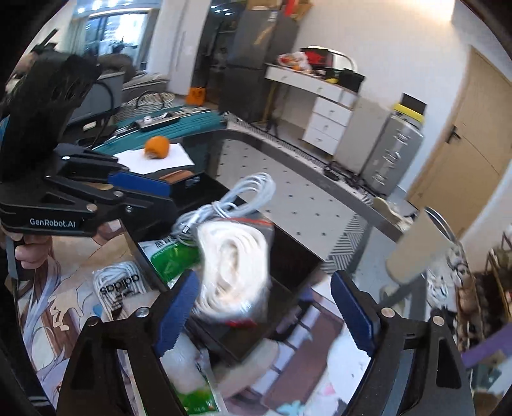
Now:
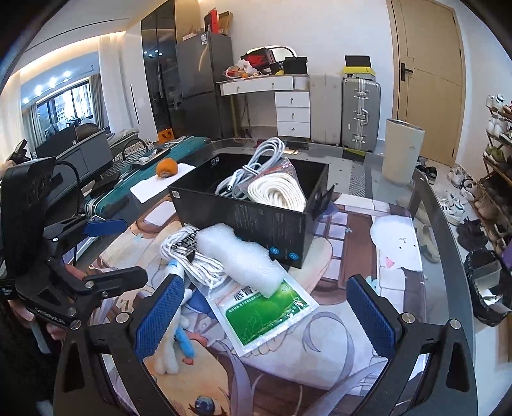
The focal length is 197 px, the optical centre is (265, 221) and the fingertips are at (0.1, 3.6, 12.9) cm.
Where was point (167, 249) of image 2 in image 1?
[98, 286]
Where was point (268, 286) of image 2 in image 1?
[185, 380]
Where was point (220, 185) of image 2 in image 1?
[180, 218]
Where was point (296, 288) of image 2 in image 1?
[213, 391]
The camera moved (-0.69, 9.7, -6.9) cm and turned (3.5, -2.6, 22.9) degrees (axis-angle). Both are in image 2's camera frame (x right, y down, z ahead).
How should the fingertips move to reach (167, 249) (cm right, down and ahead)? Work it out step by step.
Same point in image 1: (98, 286)
Lens distortion: too large to triangulate
Depth ≈ 20.2 cm
Right of the camera ≈ -11.1 cm
Down from the camera ≈ 3.1 cm
Offset = (right, down, depth) − fingertips = (-11.1, 3.1, 20.2) − (0.1, 3.6, 12.9) = (-11.2, -0.5, 7.3) cm
Between the fingers? no
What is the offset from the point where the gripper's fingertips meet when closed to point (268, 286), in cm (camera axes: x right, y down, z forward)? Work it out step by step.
Same point in image 1: (185, 380)
Lens distortion: too large to triangulate
Depth ≈ 16.7 cm
Right of the camera ≈ 0.3 cm
Down from the camera ≈ 5.7 cm
Offset = (right, down, depth) − fingertips = (0.3, 5.7, 16.7) − (0.1, 3.6, 12.9) = (0.2, 2.1, 3.8) cm
Between the fingers? no
